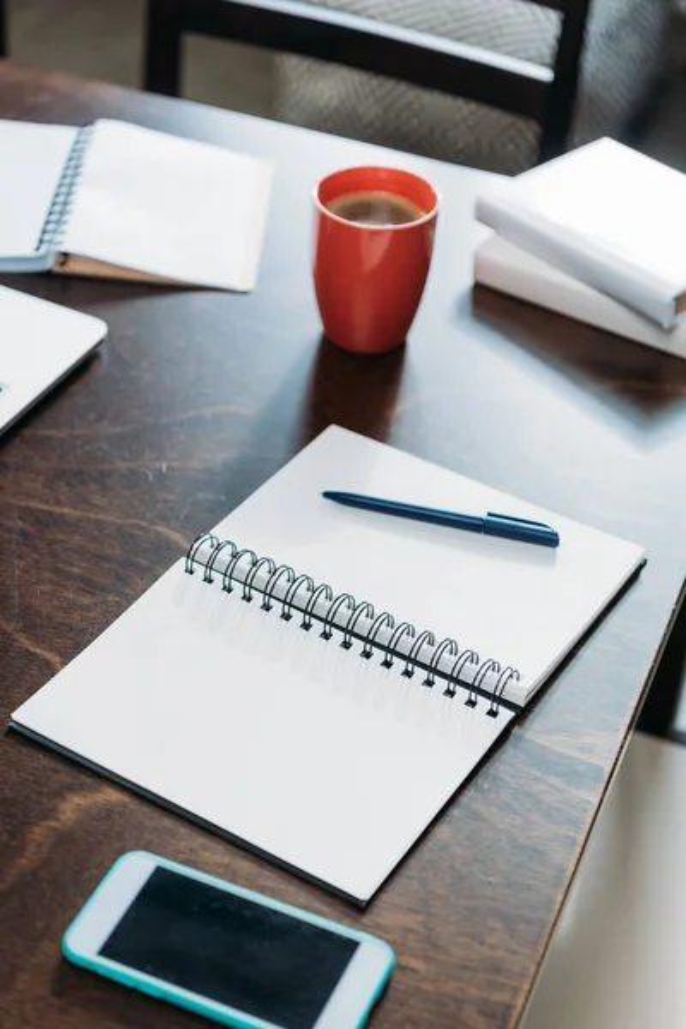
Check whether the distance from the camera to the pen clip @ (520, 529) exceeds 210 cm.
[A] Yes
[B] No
B
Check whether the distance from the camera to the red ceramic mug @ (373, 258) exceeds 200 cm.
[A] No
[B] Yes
A
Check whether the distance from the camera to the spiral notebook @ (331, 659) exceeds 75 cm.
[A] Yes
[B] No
A
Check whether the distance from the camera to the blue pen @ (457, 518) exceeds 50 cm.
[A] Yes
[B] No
A
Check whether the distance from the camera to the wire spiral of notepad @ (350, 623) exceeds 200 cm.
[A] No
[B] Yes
A
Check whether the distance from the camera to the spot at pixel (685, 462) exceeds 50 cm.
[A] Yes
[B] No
A
